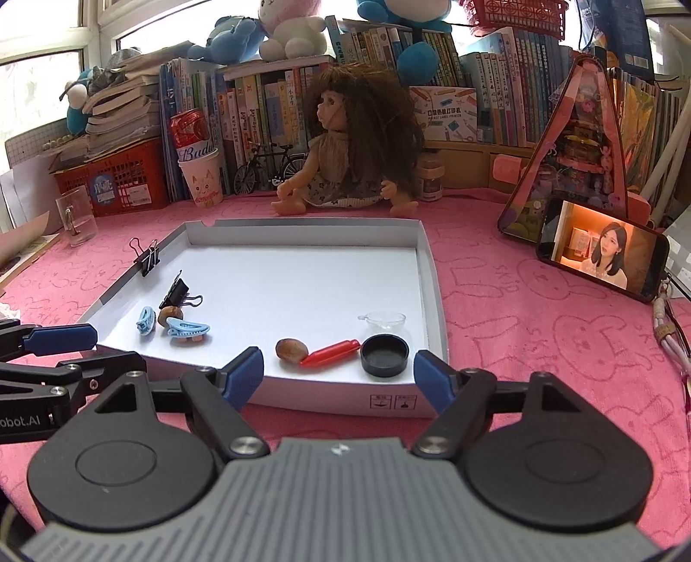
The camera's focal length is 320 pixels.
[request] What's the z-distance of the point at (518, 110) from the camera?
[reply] 0.451 m
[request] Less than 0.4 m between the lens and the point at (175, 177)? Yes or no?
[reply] No
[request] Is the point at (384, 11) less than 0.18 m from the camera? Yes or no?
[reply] No
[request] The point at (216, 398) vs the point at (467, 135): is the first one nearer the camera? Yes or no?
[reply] Yes
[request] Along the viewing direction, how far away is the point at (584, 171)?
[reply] 0.284 m
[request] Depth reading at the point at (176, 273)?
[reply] 0.337 m
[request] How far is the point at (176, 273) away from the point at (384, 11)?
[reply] 0.539 m
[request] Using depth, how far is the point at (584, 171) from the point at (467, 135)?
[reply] 0.241 m
